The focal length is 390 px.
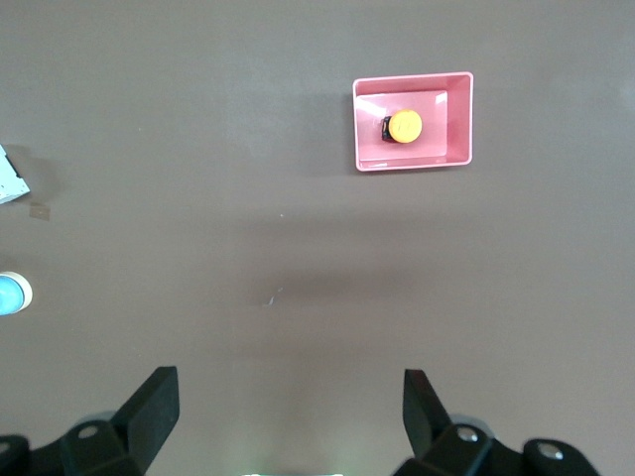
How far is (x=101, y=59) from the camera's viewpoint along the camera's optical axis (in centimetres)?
51.1

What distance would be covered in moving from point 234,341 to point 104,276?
0.722ft

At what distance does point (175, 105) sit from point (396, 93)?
0.304 meters

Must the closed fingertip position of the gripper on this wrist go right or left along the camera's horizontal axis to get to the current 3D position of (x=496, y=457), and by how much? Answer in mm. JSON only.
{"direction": "right", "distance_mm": 57}

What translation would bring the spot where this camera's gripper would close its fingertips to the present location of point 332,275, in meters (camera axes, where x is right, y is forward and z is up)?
(0.030, 0.415, 0.006)

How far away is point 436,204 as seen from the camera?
0.557 m

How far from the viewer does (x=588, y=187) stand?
55.3cm

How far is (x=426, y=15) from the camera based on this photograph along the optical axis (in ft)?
1.651

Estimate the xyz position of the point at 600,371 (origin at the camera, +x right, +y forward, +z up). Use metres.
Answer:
(0.456, 0.618, -0.214)

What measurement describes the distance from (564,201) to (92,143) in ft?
2.236

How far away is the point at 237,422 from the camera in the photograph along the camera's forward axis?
24.92 inches

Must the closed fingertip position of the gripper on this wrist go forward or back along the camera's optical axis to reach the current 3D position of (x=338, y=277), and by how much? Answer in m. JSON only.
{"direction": "forward", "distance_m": 0.416}

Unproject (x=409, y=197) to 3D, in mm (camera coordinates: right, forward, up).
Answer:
(129, 555, 60)

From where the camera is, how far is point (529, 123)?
53.4 centimetres

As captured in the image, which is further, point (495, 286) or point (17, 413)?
point (17, 413)

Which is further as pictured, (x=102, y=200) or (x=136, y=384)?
(x=136, y=384)

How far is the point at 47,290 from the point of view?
1.908 ft

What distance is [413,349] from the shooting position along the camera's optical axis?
1.989 ft

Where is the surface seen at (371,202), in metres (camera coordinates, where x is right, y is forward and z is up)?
(0.074, 0.556, 0.053)

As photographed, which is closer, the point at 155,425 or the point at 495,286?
the point at 155,425

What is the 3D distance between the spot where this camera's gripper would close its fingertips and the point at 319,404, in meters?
0.508

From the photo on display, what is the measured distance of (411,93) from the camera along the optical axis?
522mm

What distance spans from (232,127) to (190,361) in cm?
36.8

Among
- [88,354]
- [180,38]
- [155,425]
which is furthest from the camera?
[88,354]

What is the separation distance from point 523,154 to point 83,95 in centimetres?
61.8

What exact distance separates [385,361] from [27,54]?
2.204ft

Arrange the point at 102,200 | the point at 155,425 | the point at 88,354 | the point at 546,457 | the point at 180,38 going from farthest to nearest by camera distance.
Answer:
the point at 88,354, the point at 102,200, the point at 180,38, the point at 155,425, the point at 546,457
